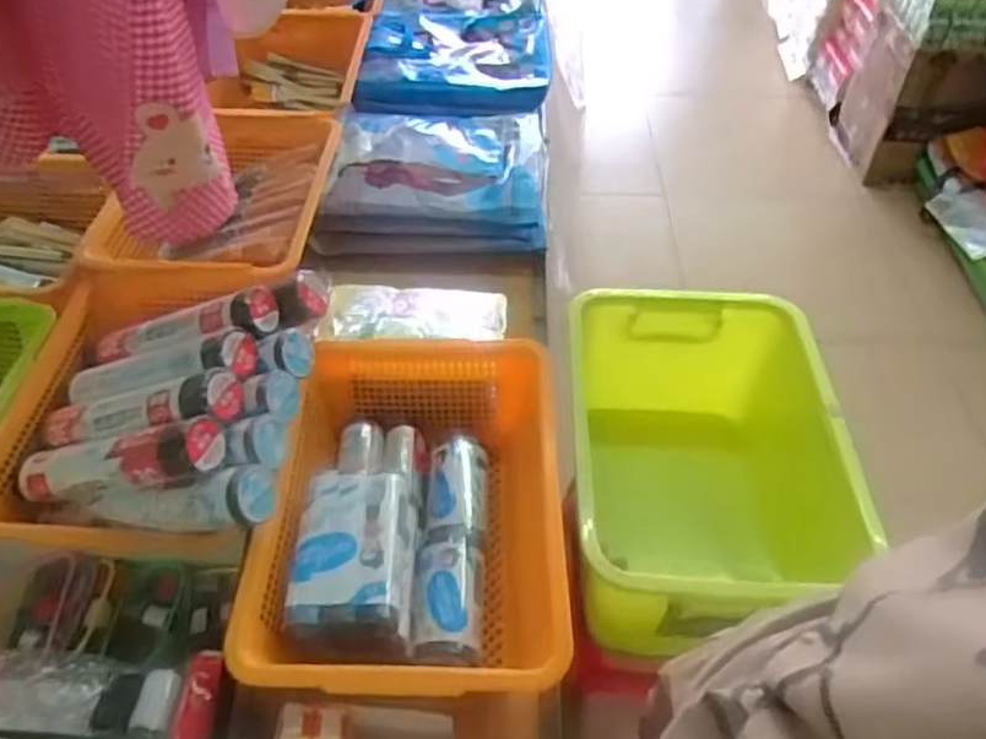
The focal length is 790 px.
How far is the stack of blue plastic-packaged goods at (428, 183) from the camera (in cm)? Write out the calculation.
Edge pixels: (326, 183), (545, 183)
True size ≈ 33.3 cm
Size in pixels = 545 − 326 = 219 px
Distance = focal length × true size / size in pixels = 790 × 33.3 / 219 = 120.1 cm
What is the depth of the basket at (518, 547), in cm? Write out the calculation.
Edge pixels: (398, 341), (398, 699)
True size ≈ 35.8 cm
Size in pixels = 699 − 341 = 358 px
Distance = focal length × true size / size in pixels = 790 × 35.8 / 358 = 79.0 cm
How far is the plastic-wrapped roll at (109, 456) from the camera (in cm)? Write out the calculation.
Edge pixels: (17, 486), (226, 441)
True size ≈ 20.3 cm
Size in pixels = √((226 − 17)² + (486 − 441)²) = 214 px
Distance = focal length × true size / size in pixels = 790 × 20.3 / 214 = 74.9 cm
